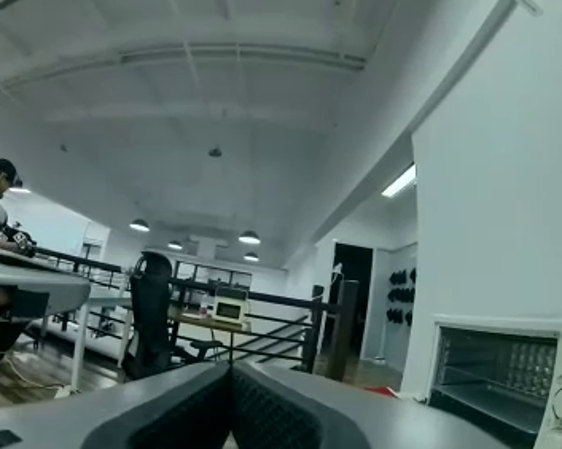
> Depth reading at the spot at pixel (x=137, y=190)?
4.81 m
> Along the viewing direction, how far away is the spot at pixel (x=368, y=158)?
2.03 m
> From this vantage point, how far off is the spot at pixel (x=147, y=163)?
4.13 m
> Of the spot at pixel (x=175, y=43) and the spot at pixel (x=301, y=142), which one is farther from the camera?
the spot at pixel (x=301, y=142)
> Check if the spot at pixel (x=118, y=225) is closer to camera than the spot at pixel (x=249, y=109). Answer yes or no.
no
